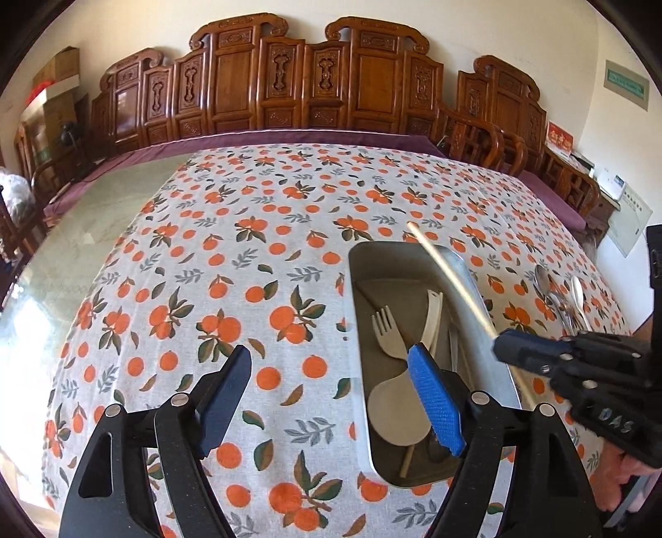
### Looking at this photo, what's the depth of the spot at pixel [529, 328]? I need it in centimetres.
24.4 cm

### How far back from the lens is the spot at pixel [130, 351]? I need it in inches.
7.7 in

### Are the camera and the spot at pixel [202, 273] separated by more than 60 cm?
no

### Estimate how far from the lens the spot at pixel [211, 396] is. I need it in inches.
3.0 in

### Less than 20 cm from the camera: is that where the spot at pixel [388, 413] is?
yes

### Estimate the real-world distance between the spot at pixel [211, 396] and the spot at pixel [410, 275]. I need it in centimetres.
24.1 cm

